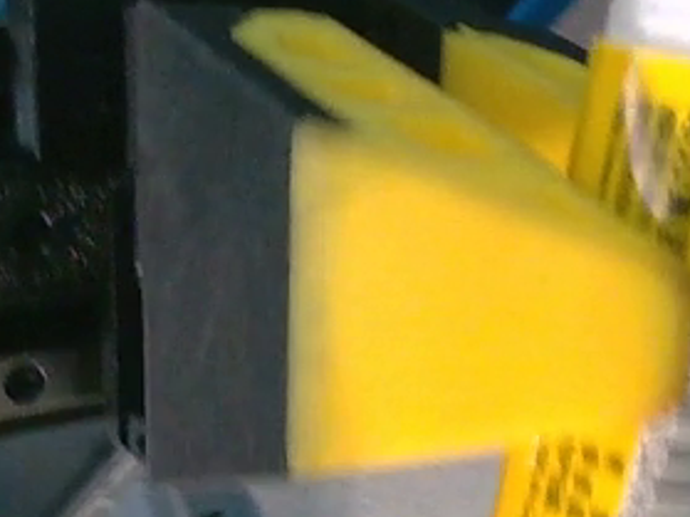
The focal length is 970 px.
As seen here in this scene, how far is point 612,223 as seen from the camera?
86 millimetres

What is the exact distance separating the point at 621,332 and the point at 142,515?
2.388 feet

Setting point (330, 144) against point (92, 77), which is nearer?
point (330, 144)

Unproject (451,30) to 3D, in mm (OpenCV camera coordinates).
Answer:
(16, -33, 145)

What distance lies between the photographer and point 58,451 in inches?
32.32

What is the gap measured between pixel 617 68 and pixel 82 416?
0.094 m

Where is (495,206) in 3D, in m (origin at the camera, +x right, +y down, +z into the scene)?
(0.013, -0.004, 0.085)

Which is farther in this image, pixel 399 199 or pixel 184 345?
pixel 184 345

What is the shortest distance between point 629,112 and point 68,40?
0.240 feet

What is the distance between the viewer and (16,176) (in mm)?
127

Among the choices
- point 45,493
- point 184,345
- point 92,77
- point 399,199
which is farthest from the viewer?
point 45,493

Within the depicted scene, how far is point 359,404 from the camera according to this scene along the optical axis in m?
0.091

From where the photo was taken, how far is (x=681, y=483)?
93mm

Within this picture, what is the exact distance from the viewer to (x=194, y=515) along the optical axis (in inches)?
28.02

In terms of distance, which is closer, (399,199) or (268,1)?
(399,199)

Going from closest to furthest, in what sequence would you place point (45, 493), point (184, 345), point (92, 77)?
point (184, 345)
point (92, 77)
point (45, 493)

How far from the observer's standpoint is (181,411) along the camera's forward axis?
109 mm

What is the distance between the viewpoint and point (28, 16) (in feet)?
0.407

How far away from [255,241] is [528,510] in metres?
0.041

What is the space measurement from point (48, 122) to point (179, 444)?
4.6 cm

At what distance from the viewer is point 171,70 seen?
0.347 feet

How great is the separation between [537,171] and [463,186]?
0.034 feet

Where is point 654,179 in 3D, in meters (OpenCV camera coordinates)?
(0.028, -0.007, 0.087)
